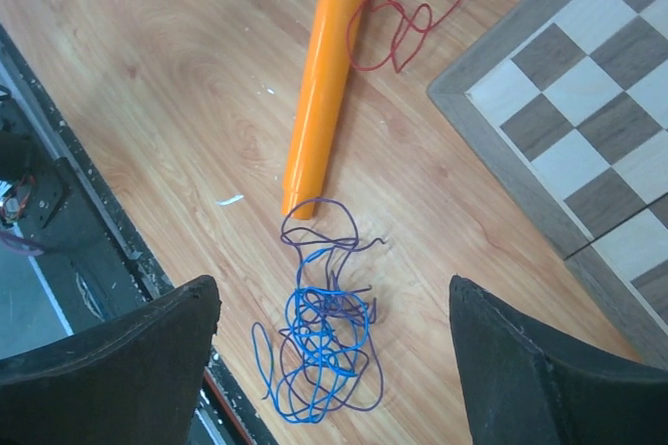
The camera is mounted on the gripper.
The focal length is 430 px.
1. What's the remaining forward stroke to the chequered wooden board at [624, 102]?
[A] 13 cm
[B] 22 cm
[A] 13 cm
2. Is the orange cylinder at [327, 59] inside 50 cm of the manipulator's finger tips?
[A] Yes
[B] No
[A] Yes
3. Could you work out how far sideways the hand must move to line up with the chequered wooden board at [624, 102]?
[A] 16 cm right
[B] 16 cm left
[A] 16 cm right
